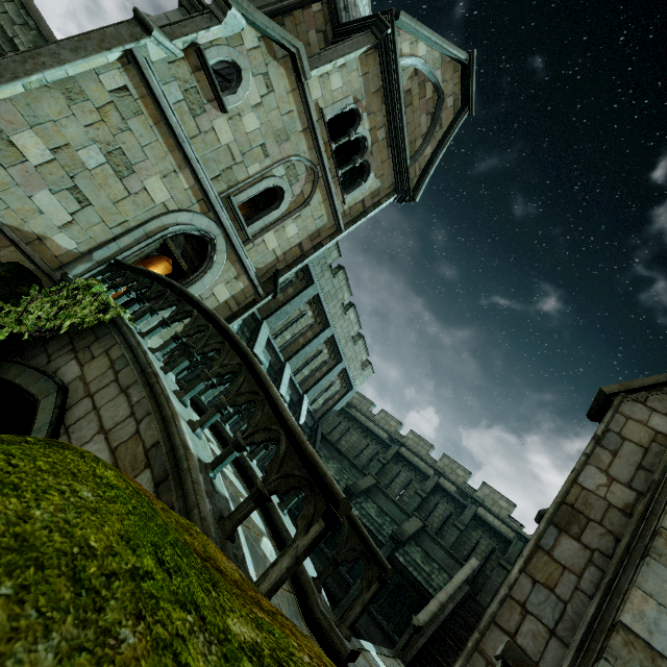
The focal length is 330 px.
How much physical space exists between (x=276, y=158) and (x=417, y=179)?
7533mm

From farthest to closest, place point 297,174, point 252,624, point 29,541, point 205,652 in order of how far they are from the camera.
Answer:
point 297,174 > point 252,624 > point 205,652 > point 29,541

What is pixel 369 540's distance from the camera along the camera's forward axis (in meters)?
5.47

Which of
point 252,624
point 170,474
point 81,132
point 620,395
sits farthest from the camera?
point 81,132

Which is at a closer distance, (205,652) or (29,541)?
(29,541)

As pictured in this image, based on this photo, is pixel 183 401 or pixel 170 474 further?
pixel 183 401

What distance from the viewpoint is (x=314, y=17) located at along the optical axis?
12438 millimetres

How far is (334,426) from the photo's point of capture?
28.3 m

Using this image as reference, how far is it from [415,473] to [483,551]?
230 inches

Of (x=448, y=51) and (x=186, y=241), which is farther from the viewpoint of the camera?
(x=448, y=51)

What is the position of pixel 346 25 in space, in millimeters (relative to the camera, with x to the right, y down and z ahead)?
(493, -11644, 12609)

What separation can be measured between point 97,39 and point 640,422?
12.9m

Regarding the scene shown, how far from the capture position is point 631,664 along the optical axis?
11.3 feet

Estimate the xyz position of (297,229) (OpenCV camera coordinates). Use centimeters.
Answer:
(-138, -398, 1280)

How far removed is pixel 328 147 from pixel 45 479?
13584 mm

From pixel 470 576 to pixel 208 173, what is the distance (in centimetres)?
2394

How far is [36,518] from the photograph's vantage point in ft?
2.11

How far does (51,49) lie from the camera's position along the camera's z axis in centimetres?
688

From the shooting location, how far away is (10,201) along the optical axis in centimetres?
731

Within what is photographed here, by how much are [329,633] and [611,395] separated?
5.91 metres

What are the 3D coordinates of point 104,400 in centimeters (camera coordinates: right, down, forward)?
(-327, 96, 476)

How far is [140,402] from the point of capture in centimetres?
453

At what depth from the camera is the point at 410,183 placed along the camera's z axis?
15.3m
